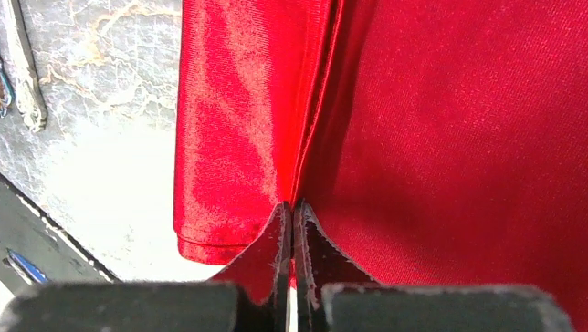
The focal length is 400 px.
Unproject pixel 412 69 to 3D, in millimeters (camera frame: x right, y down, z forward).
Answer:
(35, -29, 117)

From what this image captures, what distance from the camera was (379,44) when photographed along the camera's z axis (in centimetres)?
12.0

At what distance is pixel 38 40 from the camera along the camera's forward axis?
22.5cm

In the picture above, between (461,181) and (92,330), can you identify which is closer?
(92,330)

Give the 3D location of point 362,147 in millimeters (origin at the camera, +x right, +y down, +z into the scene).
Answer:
(23, -6, 131)

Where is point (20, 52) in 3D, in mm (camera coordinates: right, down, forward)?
(-161, -67, 232)

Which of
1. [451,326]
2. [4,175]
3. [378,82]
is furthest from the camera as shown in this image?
[4,175]

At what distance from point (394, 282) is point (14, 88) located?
10.31 inches

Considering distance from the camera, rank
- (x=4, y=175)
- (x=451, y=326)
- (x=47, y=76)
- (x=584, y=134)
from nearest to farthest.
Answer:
1. (x=451, y=326)
2. (x=584, y=134)
3. (x=47, y=76)
4. (x=4, y=175)

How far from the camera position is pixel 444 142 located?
116 mm

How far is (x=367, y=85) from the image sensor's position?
12.5 centimetres

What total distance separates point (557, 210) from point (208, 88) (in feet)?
0.387

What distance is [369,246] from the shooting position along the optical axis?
0.139m

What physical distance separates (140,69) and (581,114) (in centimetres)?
17.2

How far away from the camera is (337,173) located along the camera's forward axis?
139 millimetres

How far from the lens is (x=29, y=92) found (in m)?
0.239

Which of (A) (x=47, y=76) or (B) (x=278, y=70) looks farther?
(A) (x=47, y=76)

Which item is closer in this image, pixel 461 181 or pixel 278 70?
pixel 461 181

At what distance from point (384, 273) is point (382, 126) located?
2.05 inches

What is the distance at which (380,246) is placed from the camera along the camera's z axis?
137 mm

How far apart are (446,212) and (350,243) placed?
3.7 centimetres

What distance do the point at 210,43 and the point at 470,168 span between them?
0.318 ft

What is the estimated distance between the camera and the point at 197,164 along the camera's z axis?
0.511ft
